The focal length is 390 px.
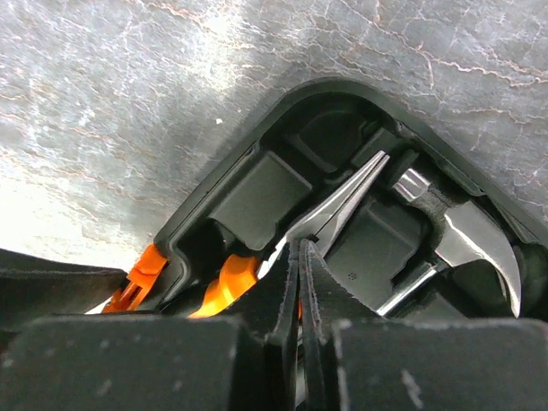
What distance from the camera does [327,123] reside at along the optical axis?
16.0cm

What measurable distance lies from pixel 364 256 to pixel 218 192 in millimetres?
63

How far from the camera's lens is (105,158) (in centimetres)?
19.8

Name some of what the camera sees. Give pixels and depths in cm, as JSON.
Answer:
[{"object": "pliers", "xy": [341, 200], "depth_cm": 14.7}]

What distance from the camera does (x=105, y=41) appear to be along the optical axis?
0.588 feet

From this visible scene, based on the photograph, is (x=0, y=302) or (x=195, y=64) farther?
(x=195, y=64)

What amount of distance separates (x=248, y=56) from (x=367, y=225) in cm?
8.7

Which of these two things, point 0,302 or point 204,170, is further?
point 204,170

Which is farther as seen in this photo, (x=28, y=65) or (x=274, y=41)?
(x=28, y=65)

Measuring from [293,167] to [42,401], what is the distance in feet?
0.410

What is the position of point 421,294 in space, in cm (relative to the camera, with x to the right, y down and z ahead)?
(6.1, 3.7, 15.5)

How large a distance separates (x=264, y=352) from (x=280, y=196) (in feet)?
0.364

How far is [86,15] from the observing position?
0.583ft

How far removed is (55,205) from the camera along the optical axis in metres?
0.214

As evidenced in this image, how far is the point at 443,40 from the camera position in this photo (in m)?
0.146

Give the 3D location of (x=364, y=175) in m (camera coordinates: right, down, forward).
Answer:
(0.035, -0.011, 0.146)

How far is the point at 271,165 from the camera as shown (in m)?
0.149

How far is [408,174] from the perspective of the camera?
0.141m
